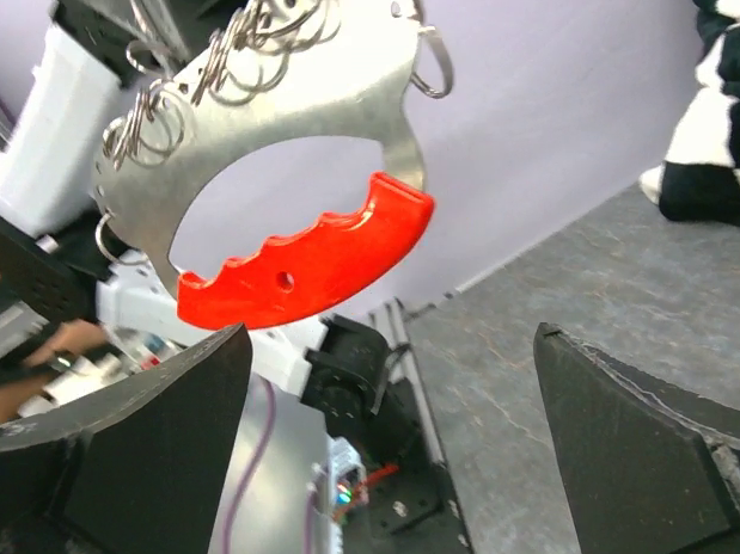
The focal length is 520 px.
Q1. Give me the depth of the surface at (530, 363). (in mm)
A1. About 524 mm from the camera.

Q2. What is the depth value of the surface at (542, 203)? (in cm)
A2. 77.3 cm.

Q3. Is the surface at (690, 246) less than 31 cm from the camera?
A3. No.

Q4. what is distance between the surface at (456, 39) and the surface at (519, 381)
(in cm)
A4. It comes to 45.1 cm.

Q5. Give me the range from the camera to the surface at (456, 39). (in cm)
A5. Looks like 67.5 cm.

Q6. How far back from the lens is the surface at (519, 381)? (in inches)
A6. It's roughly 20.1 in from the lens.

